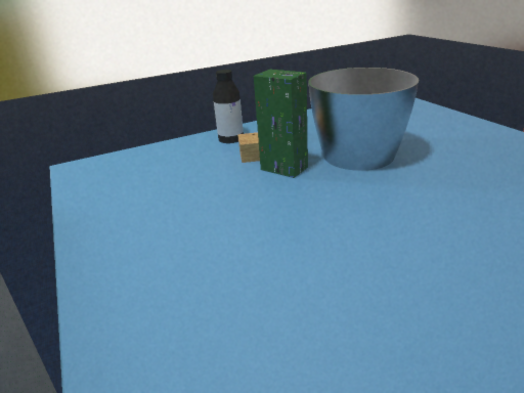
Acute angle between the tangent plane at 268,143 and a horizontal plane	90 degrees
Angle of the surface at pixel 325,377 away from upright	90 degrees
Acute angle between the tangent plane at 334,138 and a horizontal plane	77 degrees
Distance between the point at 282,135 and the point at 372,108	5 in
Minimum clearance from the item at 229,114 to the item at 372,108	6 in
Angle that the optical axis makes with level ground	29 degrees
